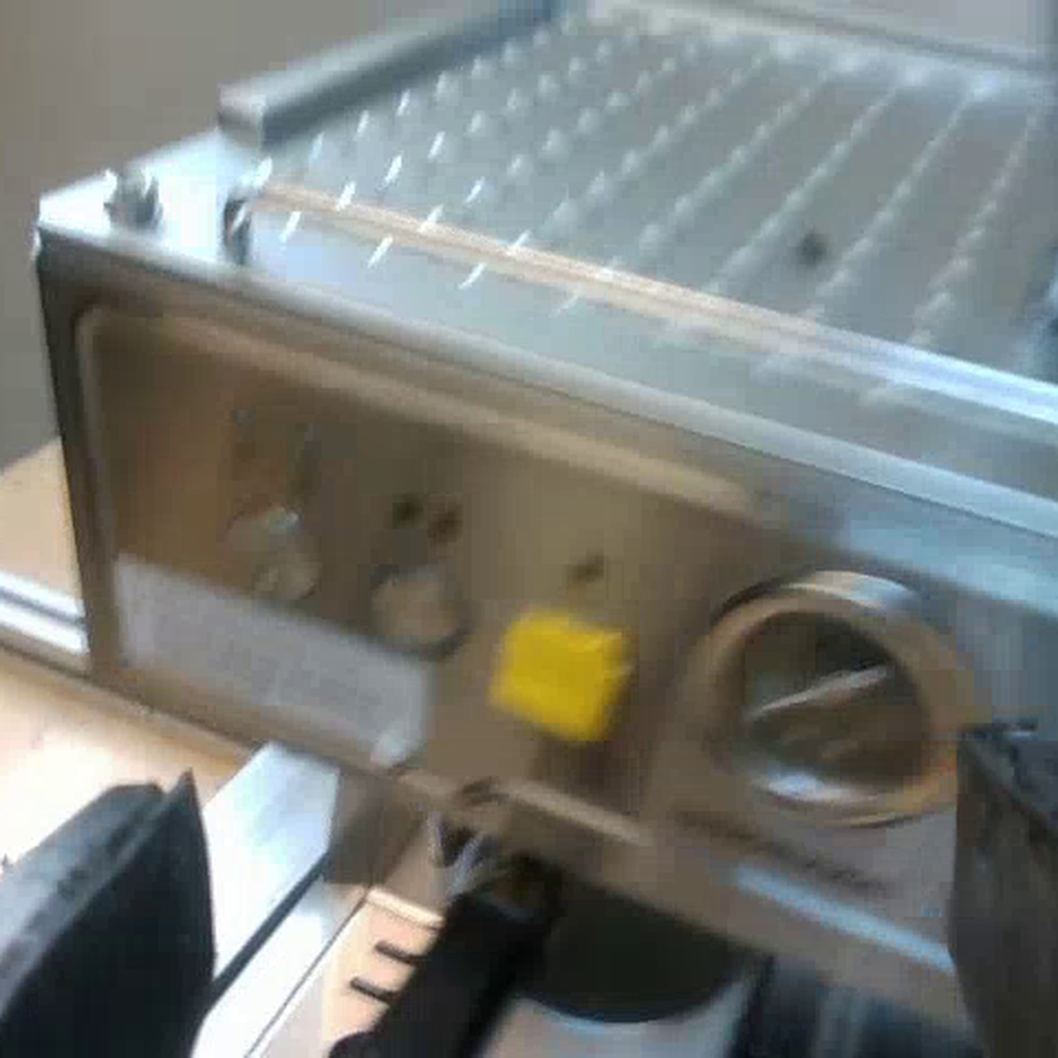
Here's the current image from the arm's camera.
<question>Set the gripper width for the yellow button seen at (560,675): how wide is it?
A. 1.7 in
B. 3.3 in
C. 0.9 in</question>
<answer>C</answer>
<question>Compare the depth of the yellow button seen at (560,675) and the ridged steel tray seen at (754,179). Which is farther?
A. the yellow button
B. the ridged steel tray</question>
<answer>B</answer>
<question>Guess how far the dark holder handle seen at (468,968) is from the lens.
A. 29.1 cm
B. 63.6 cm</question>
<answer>A</answer>
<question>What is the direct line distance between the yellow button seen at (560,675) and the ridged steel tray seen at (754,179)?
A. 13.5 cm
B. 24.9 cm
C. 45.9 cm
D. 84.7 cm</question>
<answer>A</answer>
